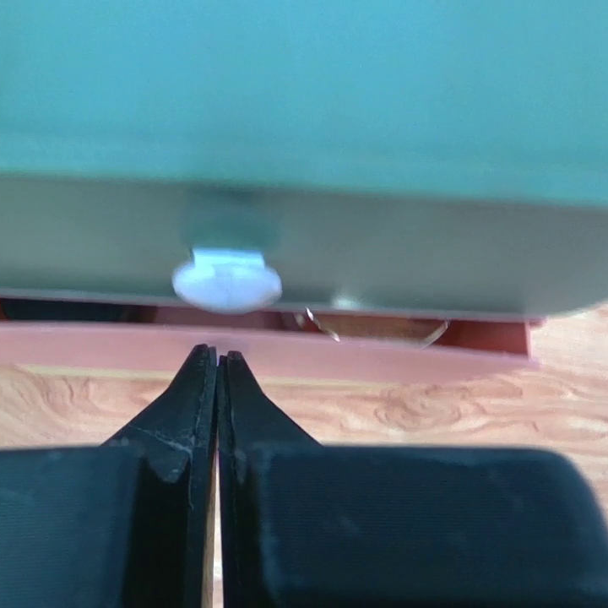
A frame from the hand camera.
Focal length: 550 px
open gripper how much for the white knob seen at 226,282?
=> 2.3 centimetres
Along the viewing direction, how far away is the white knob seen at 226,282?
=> 11.2 centimetres
